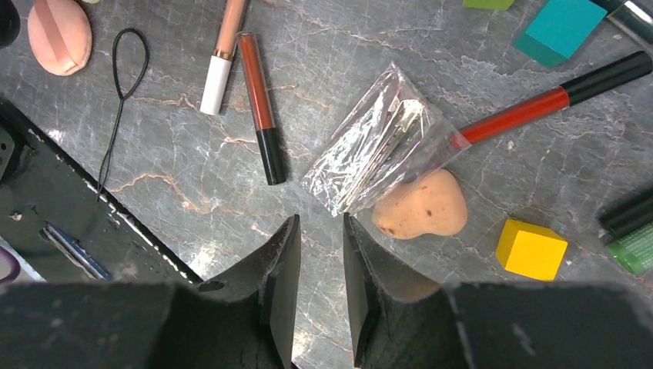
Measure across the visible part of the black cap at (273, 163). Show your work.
True size ≈ 3.8 cm
Edges: (266, 129), (278, 183)
Apparent size = √((278 - 266)² + (183 - 129)²) = 55 px
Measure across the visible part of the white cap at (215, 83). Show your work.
True size ≈ 3.9 cm
Edges: (208, 114), (221, 58)
Apparent size = √((221 - 208)² + (114 - 58)²) = 57 px
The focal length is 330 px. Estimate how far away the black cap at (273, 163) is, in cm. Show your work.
Distance from the camera = focal length × true size / apparent size = 330 × 3.8 / 55 = 22.8 cm
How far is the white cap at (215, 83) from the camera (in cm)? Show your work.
Distance from the camera = focal length × true size / apparent size = 330 × 3.9 / 57 = 22.6 cm
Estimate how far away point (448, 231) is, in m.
0.185
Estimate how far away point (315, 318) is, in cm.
25.2
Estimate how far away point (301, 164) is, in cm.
23.4
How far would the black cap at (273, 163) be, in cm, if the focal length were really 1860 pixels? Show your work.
Distance from the camera = focal length × true size / apparent size = 1860 × 3.8 / 55 = 128.5 cm
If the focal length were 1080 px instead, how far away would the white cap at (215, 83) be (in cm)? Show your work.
Distance from the camera = focal length × true size / apparent size = 1080 × 3.9 / 57 = 73.9 cm
